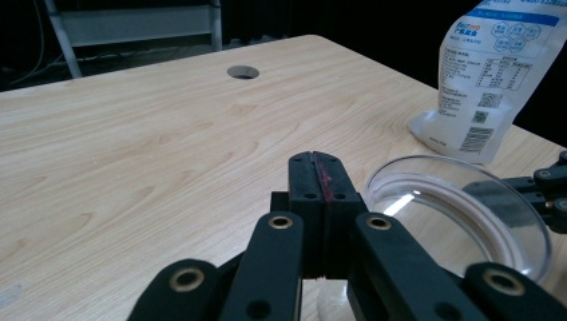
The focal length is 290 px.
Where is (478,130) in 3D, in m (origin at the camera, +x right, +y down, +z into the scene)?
(0.210, -0.033, 0.311)

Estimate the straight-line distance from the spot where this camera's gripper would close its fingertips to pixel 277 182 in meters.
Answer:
0.166

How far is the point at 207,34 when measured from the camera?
5.366ft

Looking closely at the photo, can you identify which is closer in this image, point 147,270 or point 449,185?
point 449,185

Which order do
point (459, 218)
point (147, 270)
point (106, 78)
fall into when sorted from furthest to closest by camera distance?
point (106, 78), point (147, 270), point (459, 218)

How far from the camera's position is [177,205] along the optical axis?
9.64 inches

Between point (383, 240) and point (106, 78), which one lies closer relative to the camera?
point (383, 240)

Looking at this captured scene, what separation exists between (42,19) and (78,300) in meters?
1.552

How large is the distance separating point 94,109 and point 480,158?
17.65 inches

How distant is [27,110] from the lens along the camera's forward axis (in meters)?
0.314

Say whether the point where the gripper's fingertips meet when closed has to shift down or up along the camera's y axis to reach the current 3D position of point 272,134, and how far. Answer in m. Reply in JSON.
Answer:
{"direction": "up", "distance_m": 0.038}

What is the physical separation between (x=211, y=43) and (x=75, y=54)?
2.184ft

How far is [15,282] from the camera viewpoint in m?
0.184

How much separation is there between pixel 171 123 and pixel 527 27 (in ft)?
1.174

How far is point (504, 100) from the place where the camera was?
0.292 m

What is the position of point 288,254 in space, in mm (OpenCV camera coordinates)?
(1, 19, 60)

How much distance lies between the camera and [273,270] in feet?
0.182

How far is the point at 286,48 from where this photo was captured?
54.0 cm

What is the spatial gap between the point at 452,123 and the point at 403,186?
7.88 inches

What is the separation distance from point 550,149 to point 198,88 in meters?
0.478

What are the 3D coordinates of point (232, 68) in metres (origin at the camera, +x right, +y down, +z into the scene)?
(-0.080, -0.143, 0.450)

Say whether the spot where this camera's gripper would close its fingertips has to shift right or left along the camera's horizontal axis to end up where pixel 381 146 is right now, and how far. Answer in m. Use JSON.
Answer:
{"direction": "right", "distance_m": 0.106}

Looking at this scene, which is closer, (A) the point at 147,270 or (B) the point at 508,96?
(A) the point at 147,270

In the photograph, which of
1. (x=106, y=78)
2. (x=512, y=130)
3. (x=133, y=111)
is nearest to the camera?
(x=133, y=111)

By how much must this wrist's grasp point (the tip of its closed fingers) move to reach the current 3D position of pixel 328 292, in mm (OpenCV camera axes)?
(22, 85, 91)

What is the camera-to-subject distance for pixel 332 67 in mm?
499

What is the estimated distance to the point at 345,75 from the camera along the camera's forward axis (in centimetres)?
48.3
